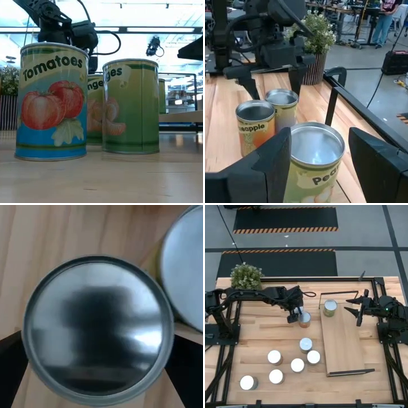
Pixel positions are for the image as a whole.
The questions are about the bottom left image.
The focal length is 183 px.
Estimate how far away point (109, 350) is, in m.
0.075
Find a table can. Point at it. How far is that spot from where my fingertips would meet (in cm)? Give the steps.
Where the fingertips would meet: at (98, 340), depth ≈ 11.0 cm
Table can: at (97, 326), depth ≈ 7.7 cm
Forward = object depth - fingertip depth = 7.7 - 11.0 = -3.3 cm
Right of the fingertips ≈ -0.4 cm
Down from the fingertips ≈ -1.1 cm
Straight-line distance = sqrt(forward^2 + right^2 + down^2) = sqrt((-3.3)^2 + (-0.4)^2 + (-1.1)^2) = 3.5 cm
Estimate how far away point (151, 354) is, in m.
0.075
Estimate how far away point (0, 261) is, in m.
0.173
